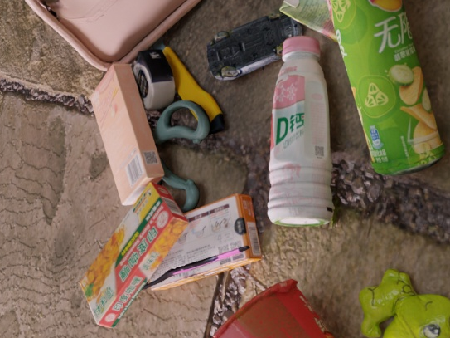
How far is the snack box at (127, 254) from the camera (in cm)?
88.5
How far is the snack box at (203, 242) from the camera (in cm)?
87.5
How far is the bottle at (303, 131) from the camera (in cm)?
79.7
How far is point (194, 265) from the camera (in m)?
0.846
